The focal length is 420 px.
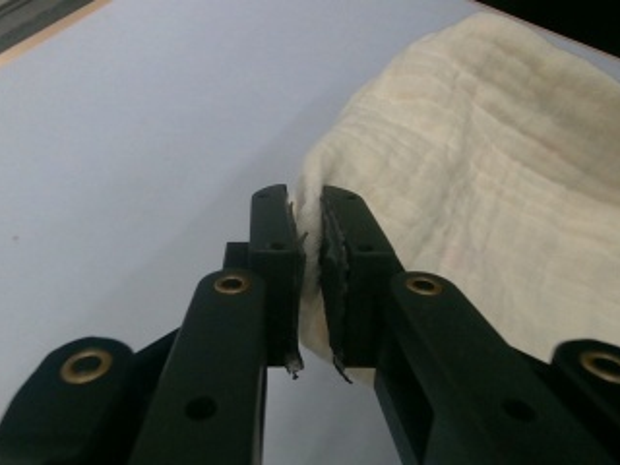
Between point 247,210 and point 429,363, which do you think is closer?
point 429,363

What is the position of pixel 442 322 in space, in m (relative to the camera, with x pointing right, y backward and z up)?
(0.021, -0.067, -0.014)

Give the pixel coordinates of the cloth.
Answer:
(522, 175)

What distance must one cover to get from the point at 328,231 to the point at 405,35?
27.3cm

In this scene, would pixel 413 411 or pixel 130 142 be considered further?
pixel 130 142

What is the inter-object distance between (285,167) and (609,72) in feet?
0.804

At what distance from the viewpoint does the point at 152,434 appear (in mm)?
46

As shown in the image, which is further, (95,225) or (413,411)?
(95,225)

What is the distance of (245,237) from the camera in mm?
224

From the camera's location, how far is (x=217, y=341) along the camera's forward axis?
0.202 feet

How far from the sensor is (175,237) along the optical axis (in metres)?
0.221

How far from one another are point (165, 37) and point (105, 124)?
93mm

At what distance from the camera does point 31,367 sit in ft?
0.595

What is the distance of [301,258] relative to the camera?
0.090m

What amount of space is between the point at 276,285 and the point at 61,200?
0.652 feet

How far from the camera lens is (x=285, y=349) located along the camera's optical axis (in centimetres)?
8.5

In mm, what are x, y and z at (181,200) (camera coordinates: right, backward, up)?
(-73, -233, 18)

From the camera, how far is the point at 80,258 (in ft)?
0.690
